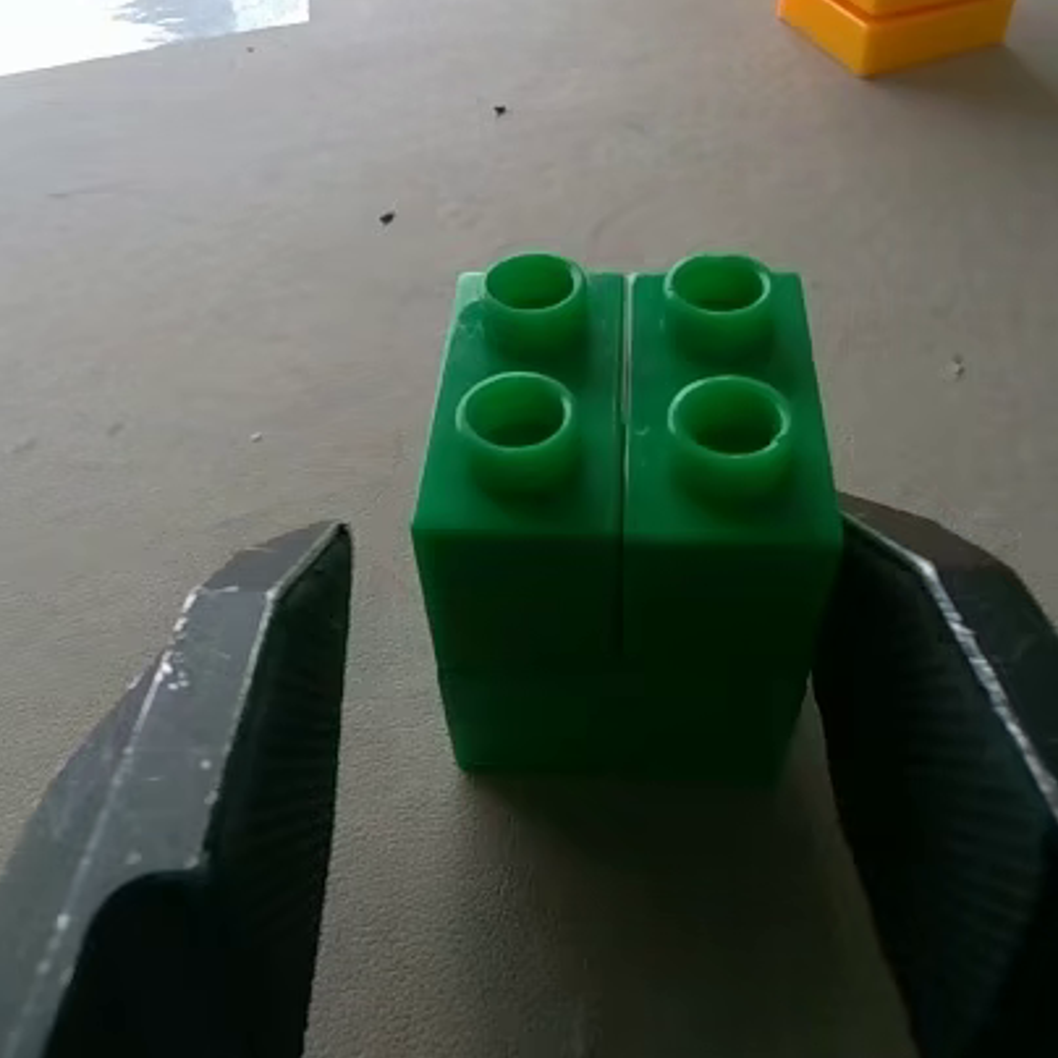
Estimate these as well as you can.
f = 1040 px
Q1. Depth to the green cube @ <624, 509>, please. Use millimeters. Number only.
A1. 81

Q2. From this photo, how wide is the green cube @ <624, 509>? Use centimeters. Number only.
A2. 3

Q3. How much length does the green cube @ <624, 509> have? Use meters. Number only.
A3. 0.05

